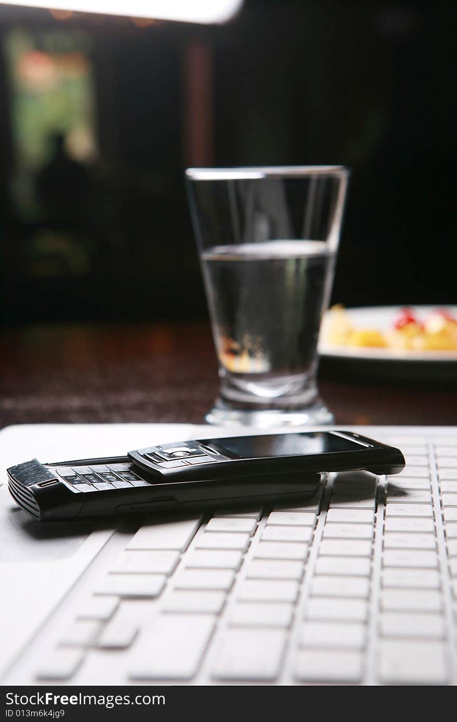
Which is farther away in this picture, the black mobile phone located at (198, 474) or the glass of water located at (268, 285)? Of the black mobile phone located at (198, 474) and the glass of water located at (268, 285), the one sitting further away is the glass of water.
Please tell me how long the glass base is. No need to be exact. A ruler laid along the glass base would read about 6 cm.
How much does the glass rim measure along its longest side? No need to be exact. Tip to tip, the glass rim measures about 8 cm.
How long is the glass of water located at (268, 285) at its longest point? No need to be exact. Measured end to end, the glass of water located at (268, 285) is approximately 12 cm.
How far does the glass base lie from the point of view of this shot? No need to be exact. The picture puts the glass base at a depth of 58 cm.
